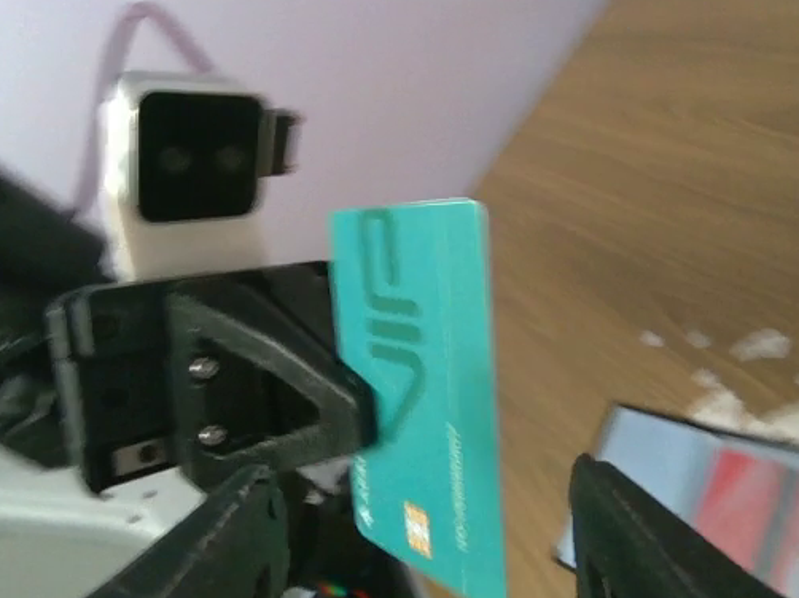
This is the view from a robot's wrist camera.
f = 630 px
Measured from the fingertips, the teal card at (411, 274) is 5 cm away.
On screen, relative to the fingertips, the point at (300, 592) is lower.
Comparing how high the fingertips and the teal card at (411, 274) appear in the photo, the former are lower.
